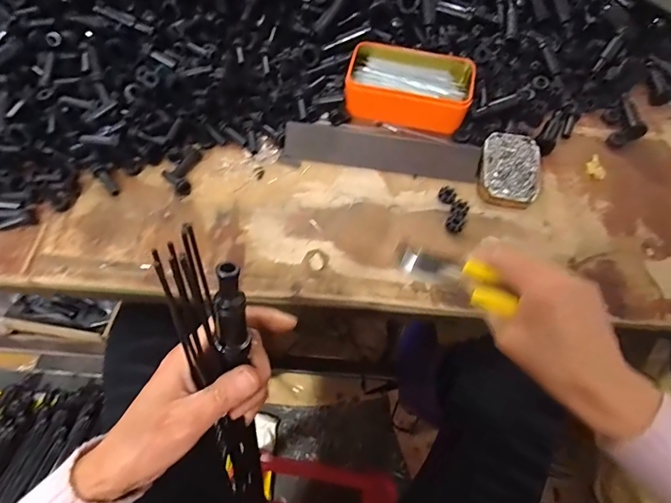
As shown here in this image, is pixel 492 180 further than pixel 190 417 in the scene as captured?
Yes

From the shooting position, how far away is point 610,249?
416 mm

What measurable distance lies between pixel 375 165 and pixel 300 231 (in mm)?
124

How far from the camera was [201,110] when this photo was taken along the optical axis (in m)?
0.45

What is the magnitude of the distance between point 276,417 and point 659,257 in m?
0.87

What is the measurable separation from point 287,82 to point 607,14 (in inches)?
16.15

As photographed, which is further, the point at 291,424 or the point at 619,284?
the point at 291,424

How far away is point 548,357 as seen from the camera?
278 millimetres

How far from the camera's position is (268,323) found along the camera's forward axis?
27.3 centimetres

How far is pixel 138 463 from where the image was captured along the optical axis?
246 millimetres

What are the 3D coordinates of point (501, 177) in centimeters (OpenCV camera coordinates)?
(18.0, -8.0, 43.0)

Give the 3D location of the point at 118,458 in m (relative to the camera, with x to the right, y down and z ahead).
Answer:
(-0.133, 0.128, 0.244)

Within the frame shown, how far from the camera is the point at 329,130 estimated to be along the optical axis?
0.45 meters

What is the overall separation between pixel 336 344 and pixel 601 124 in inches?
30.27

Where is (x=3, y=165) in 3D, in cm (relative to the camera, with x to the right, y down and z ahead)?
(-35.5, -9.2, 42.4)

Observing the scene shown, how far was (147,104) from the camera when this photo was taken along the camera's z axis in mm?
444

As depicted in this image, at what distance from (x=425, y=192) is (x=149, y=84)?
13.02 inches

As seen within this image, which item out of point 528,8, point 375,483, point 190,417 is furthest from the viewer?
point 375,483

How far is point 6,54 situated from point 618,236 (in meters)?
0.67

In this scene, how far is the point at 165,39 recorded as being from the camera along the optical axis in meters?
0.46

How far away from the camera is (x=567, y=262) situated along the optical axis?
0.41 meters

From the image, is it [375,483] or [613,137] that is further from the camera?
[375,483]

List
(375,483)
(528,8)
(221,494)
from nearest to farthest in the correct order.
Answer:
(221,494), (528,8), (375,483)
